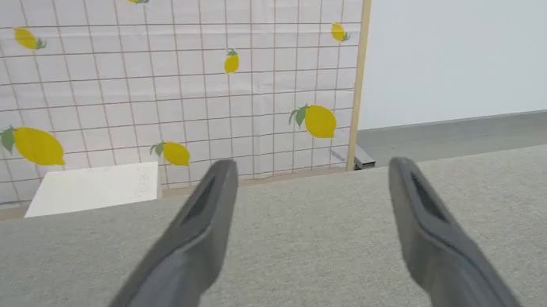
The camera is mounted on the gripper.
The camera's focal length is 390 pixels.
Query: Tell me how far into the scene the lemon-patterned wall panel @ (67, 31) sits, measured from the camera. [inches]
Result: 25
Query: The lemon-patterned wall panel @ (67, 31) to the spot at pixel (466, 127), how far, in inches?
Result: 41
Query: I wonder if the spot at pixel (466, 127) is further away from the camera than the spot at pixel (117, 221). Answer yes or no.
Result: Yes
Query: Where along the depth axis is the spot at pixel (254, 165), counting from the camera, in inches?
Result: 33
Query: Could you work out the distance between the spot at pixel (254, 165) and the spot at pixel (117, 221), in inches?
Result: 21
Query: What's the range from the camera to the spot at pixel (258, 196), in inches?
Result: 14
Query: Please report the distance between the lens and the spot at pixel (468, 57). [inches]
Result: 41
